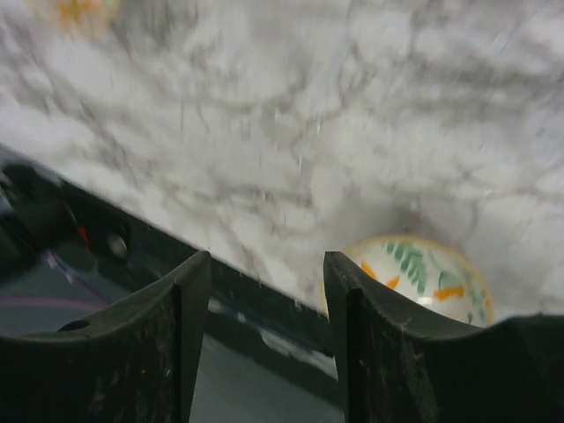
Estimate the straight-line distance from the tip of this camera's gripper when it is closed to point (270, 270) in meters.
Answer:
0.220

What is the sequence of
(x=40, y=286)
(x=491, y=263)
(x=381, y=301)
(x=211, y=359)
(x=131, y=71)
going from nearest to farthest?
(x=381, y=301), (x=491, y=263), (x=131, y=71), (x=211, y=359), (x=40, y=286)

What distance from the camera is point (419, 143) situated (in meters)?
0.258

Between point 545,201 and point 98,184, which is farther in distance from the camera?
point 98,184

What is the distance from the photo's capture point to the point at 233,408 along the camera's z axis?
0.497 meters

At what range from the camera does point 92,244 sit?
451mm

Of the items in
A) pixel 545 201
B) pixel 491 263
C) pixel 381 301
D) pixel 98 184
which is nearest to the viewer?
pixel 381 301

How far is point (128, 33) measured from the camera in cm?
30.5

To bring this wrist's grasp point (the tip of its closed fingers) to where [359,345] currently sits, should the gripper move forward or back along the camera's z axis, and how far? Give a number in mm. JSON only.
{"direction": "back", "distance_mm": 60}

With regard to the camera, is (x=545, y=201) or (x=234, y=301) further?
(x=234, y=301)

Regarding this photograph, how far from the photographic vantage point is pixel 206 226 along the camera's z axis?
371 mm

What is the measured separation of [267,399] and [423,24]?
0.453 m

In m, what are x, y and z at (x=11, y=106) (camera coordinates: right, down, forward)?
(-0.316, -0.124, 0.399)

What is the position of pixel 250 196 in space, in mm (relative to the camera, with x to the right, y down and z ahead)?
(-32, -16, 333)

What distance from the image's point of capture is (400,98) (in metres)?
0.250

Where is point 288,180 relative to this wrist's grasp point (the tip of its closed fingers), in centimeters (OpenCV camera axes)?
(1.1, -4.8, 16.2)

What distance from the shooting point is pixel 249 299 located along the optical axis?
0.394m

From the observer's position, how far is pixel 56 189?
0.425m

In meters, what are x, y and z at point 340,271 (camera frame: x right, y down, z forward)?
(0.019, 0.020, 0.115)

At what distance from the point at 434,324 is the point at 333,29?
0.234 meters

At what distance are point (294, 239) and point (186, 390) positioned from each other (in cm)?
23.4

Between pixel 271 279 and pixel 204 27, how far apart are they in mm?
244

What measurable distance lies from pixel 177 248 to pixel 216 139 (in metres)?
0.148

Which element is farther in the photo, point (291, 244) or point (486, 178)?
point (291, 244)

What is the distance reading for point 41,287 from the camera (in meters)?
0.548

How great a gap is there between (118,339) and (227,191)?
282 millimetres

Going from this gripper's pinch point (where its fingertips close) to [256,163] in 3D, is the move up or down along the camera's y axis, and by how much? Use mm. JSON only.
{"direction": "up", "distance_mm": 63}
